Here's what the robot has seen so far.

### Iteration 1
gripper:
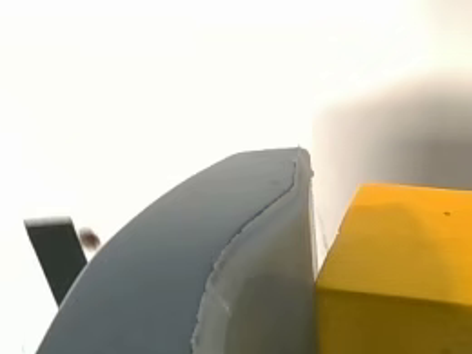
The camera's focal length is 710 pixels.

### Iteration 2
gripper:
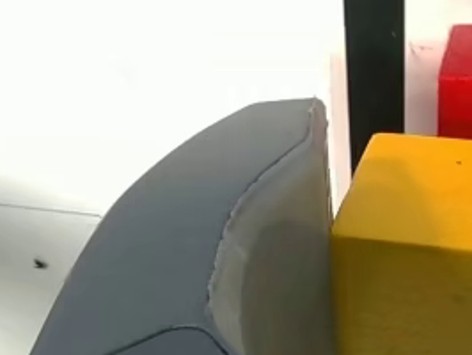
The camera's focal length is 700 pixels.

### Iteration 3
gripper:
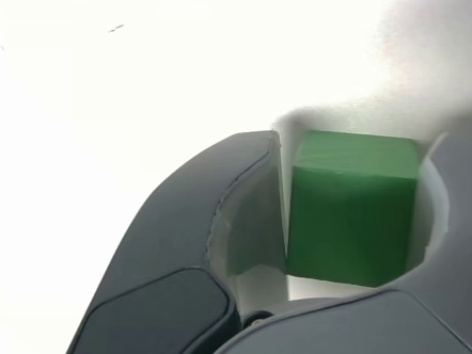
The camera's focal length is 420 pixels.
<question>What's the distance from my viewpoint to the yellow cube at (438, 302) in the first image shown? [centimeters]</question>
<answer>Approximately 11.2 centimeters.</answer>

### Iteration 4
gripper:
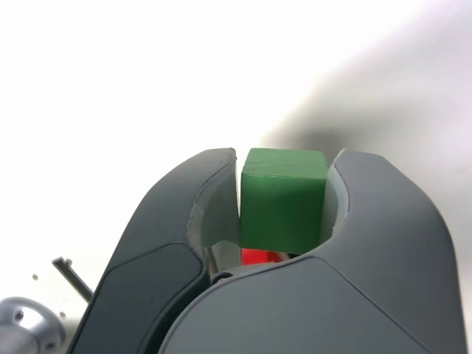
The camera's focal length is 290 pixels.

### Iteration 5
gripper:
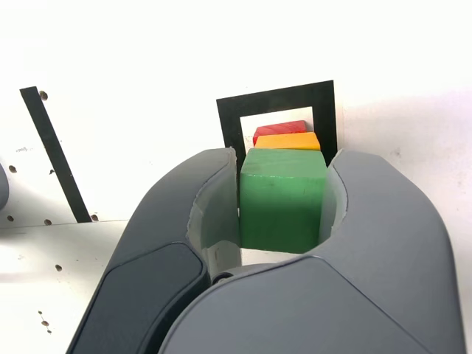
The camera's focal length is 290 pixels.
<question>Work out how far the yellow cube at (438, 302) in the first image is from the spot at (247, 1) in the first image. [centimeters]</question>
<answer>12.8 centimeters</answer>
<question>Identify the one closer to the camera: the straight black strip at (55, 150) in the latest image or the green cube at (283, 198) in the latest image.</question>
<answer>That would be the green cube.</answer>
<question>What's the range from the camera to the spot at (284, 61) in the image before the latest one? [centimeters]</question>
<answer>It's roughly 22.5 centimeters from the lens.</answer>
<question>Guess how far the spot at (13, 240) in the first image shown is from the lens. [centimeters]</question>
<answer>I'd say 27.5 centimeters.</answer>
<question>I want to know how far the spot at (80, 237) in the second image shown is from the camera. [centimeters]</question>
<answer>29.1 centimeters or so.</answer>
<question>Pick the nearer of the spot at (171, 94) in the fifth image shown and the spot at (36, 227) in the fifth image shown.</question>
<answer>The spot at (171, 94) in the fifth image shown is closer to the camera.</answer>
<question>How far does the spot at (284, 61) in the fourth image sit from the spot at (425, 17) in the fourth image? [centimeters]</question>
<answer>Around 10.0 centimeters.</answer>
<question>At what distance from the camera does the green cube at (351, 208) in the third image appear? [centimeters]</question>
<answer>Maybe 11.7 centimeters.</answer>
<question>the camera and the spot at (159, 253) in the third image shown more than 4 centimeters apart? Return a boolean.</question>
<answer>true</answer>
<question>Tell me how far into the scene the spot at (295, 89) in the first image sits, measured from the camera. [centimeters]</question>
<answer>It's roughly 22.2 centimeters from the lens.</answer>
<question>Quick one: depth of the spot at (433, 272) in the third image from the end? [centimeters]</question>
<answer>It's about 6.2 centimeters away.</answer>
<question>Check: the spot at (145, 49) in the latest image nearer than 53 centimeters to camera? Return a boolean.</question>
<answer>true</answer>
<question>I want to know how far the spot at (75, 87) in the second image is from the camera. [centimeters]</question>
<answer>Looks like 25.2 centimeters.</answer>
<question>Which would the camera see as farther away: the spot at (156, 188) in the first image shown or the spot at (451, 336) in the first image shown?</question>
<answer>Probably the spot at (156, 188) in the first image shown.</answer>
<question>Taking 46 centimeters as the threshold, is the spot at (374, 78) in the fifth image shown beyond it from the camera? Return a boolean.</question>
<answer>false</answer>
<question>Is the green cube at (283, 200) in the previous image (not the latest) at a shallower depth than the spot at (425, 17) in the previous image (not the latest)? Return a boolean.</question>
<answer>true</answer>
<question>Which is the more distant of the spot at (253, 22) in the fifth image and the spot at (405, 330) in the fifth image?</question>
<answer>The spot at (253, 22) in the fifth image is farther.</answer>
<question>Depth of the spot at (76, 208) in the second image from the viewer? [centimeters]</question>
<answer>Estimated at 28.3 centimeters.</answer>
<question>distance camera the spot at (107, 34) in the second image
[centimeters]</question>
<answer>About 23.6 centimeters.</answer>
